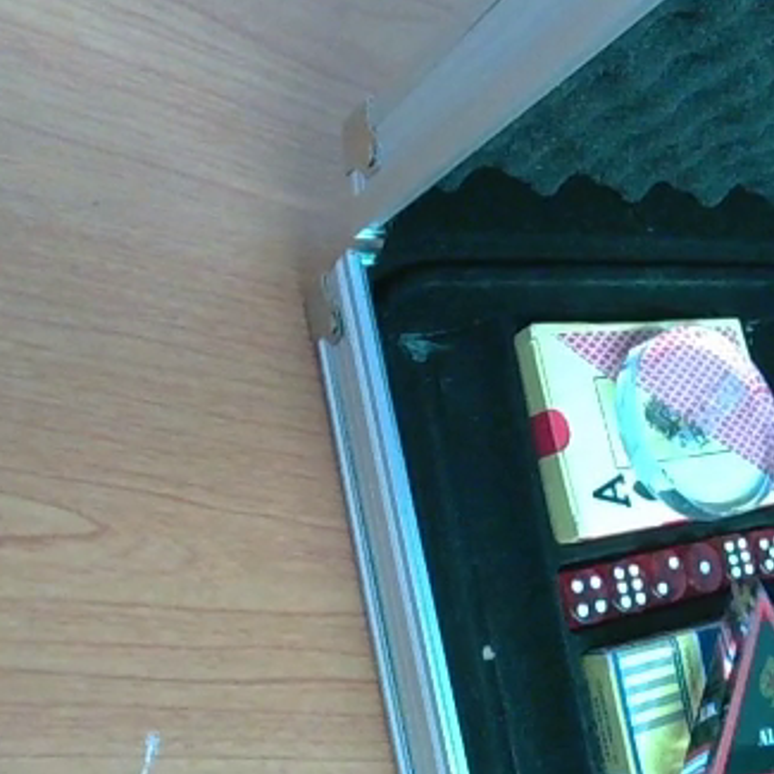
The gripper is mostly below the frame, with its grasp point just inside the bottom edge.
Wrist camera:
<question>State the gripper-frame displacement from the fingertips to the case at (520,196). Use millimetres.</question>
<answer>right 28; up 16; forward 199</answer>
